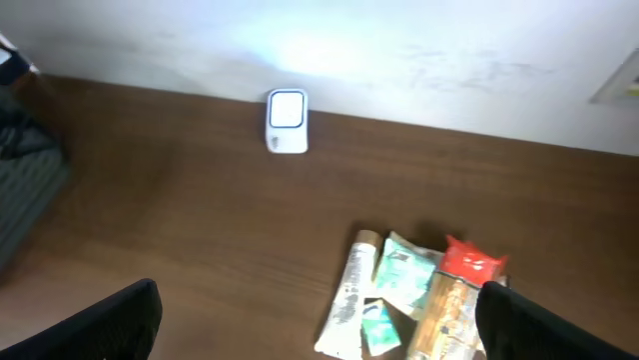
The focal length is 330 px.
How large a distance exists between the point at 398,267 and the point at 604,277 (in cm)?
38.4

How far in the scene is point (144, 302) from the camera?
8.7 cm

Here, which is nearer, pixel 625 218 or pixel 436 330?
pixel 436 330

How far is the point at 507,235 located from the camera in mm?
619

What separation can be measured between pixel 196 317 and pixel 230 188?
264 millimetres

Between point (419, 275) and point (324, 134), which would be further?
point (324, 134)

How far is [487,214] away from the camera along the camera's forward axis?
2.117 ft

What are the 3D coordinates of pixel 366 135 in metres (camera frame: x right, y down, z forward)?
(0.119, -0.102, 0.767)

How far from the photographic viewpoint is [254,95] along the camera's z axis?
825 millimetres

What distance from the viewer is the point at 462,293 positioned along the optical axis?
482mm

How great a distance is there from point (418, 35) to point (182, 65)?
55.6 centimetres

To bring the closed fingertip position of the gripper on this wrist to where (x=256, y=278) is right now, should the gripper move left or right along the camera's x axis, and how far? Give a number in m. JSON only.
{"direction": "left", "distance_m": 0.112}

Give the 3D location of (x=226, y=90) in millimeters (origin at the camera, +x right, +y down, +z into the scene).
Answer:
(-233, -227, 832)

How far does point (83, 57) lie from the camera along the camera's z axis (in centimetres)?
85.3

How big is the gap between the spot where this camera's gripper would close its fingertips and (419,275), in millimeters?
468

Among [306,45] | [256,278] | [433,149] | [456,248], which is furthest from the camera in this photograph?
[433,149]

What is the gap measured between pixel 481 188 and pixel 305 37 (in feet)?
1.565

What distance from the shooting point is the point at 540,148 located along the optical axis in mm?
722

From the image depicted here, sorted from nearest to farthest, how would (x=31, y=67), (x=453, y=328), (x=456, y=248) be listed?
(x=453, y=328), (x=456, y=248), (x=31, y=67)

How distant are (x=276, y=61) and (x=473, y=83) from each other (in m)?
0.413

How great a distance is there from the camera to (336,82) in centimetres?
72.3

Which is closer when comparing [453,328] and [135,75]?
[453,328]

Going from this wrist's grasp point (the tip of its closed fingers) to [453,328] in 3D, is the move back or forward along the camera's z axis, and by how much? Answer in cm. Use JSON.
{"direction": "forward", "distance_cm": 36.8}

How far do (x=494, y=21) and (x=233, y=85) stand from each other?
1.893 feet

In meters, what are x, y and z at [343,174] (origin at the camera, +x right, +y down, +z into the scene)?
(0.060, -0.009, 0.712)

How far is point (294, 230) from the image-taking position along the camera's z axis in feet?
2.128

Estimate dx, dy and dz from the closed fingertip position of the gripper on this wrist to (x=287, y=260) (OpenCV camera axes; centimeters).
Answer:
(-5.6, 12.0, 52.2)
